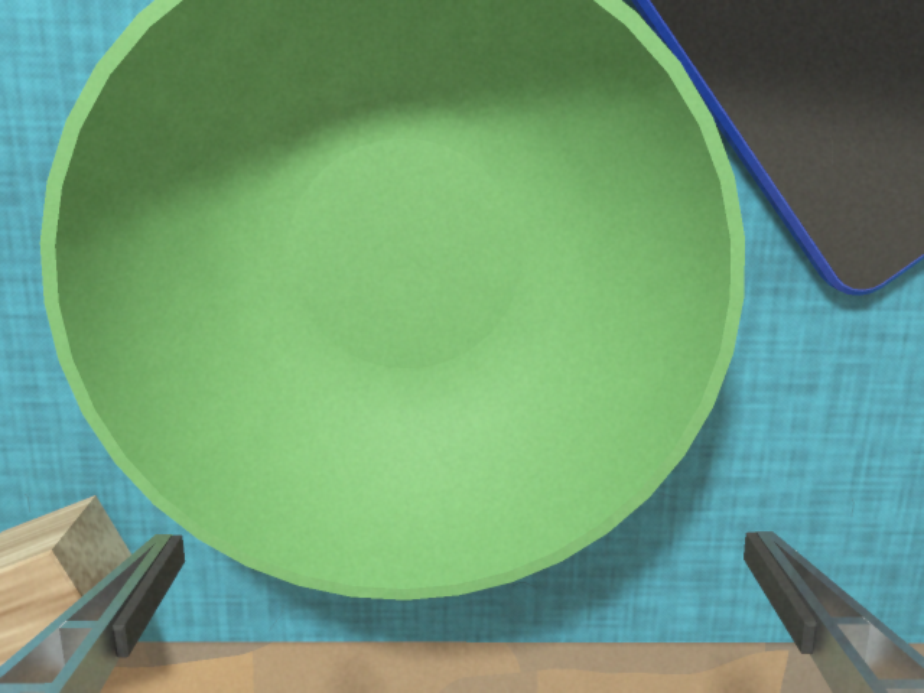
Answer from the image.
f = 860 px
How far must I translate sideways so my jaws align with the bowl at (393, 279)?
Left 0.7 inches
Shift the hand to face the spot at (328, 22): how much over and up or down?
Options: right 1.1 inches, down 3.5 inches | right 1.1 inches, up 3.5 inches | left 1.1 inches, down 3.5 inches | left 1.1 inches, up 3.5 inches
left 1.1 inches, up 3.5 inches
Does the cube appear on the right-hand side relative to the gripper?
Options: Yes | No
No
Does the spot at (530, 523) lie on the left-hand or right-hand side of the gripper?
Options: right | left
right
